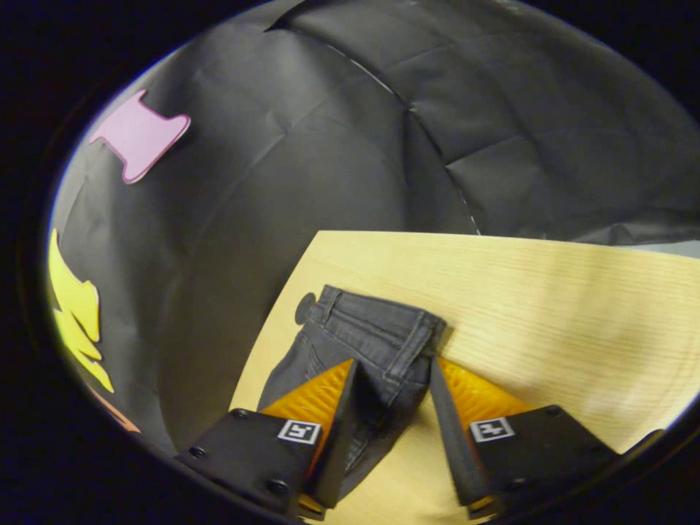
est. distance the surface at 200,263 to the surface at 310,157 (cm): 30.4
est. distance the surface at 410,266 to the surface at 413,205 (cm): 34.8
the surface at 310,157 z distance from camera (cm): 42.0
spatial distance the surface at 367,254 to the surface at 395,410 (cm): 20.6
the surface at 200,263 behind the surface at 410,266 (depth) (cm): 14.0
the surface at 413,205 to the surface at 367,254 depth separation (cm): 22.7
